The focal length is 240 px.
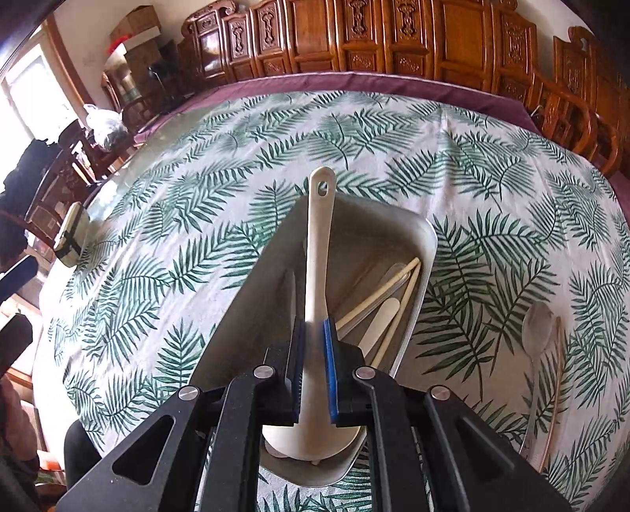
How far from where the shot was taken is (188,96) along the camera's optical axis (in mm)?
1195

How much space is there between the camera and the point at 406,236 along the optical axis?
0.646ft

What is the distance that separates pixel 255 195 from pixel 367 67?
3.313 ft

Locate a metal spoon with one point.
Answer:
(537, 326)

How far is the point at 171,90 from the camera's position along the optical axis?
107.9 centimetres

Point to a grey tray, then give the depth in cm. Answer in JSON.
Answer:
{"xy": [429, 240], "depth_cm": 16.9}

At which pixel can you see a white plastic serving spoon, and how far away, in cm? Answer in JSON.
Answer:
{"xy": [319, 244], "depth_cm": 13.7}

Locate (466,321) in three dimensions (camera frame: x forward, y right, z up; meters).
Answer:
(0.176, 0.132, -0.048)

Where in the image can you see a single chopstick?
(559,374)

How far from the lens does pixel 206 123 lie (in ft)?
1.645

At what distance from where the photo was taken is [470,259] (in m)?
0.202

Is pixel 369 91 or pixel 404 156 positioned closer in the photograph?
pixel 404 156

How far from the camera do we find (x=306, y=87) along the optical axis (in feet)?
2.548

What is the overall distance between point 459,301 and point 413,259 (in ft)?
0.188

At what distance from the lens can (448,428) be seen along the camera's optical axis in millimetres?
48

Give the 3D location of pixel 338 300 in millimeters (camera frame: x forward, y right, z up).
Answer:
(207, 21, -30)

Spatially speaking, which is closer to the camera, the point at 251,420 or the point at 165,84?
the point at 251,420

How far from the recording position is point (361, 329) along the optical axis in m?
0.190

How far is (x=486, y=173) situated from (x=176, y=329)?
1.414 feet

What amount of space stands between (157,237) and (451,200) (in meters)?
0.399
